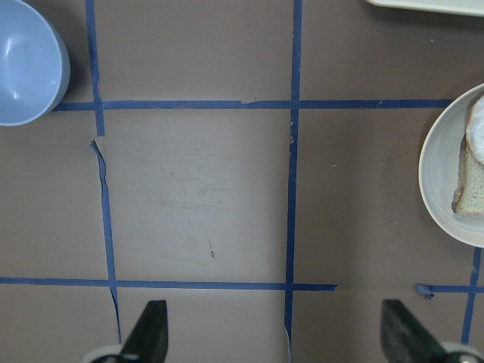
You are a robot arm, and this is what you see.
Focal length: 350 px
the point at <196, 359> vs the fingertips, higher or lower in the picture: Lower.
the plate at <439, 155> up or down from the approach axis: Up.
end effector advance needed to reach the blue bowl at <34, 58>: 0.273 m.
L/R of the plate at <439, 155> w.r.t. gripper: Right.
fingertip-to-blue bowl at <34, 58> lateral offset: 0.263 m to the left.
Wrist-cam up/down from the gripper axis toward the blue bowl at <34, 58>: Up.
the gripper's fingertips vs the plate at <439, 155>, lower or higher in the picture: Lower.
